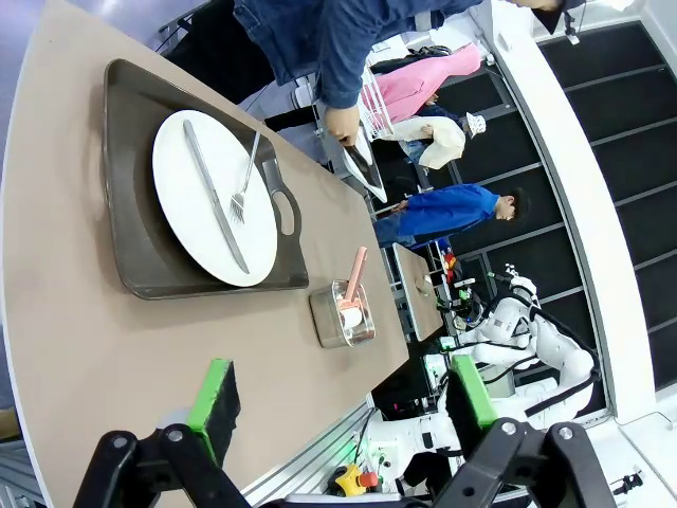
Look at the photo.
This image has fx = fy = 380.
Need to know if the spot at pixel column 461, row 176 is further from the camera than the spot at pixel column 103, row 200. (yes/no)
yes
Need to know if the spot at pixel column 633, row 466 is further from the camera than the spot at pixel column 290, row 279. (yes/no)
yes
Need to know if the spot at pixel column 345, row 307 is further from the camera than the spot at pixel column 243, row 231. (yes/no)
yes
